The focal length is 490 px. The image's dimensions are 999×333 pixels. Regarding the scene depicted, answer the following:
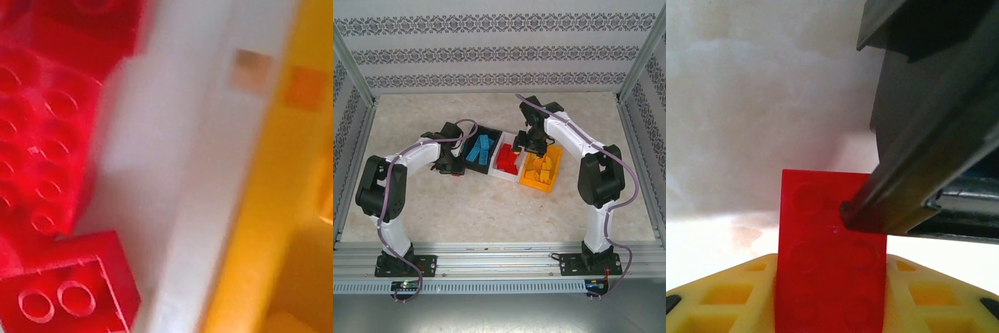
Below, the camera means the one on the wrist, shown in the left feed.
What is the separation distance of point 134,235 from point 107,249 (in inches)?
1.13

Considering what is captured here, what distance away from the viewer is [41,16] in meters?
0.148

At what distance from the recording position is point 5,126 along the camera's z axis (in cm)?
14.3

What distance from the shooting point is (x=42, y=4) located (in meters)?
0.148

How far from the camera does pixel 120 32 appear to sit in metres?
0.147

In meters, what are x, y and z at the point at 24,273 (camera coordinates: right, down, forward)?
(-0.047, 0.036, 0.158)

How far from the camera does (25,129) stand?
14.2 centimetres

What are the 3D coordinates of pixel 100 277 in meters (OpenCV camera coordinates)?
(-0.022, 0.037, 0.159)

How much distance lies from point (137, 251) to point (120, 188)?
0.087 feet

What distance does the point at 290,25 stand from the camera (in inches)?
3.34

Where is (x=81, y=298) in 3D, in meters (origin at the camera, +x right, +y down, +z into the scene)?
(-0.029, 0.045, 0.161)

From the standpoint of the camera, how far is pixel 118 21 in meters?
0.146

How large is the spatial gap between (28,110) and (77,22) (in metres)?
0.031

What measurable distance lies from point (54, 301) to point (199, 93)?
86 mm

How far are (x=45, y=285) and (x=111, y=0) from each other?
92mm

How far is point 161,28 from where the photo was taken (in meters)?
0.161

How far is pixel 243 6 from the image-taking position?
0.084 meters

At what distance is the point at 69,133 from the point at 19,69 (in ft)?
0.074
